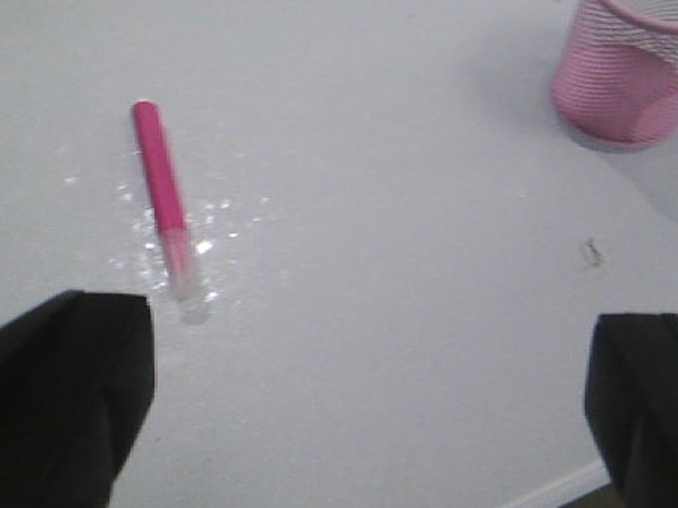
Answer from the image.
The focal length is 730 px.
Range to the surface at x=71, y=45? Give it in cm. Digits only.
48.1

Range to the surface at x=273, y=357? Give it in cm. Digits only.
37.0

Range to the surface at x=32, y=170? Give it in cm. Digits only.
43.4

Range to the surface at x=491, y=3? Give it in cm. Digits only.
47.7

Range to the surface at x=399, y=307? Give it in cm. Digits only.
37.7

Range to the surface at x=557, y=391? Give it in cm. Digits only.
35.1

